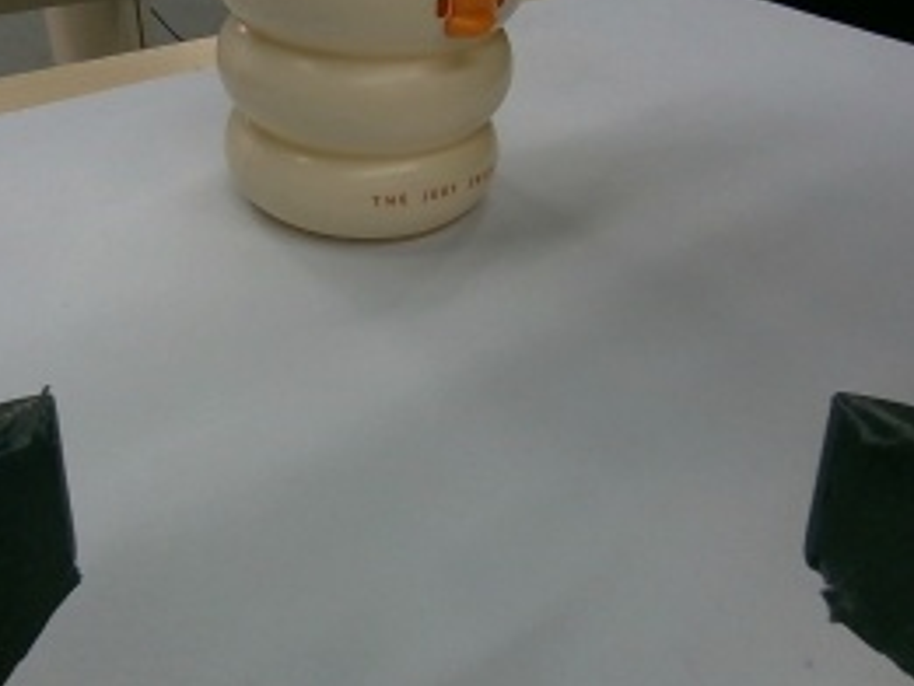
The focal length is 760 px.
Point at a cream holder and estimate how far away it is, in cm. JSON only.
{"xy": [365, 103], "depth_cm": 23.6}
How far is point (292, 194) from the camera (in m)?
0.263
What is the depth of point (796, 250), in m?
0.290
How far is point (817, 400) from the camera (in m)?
0.228
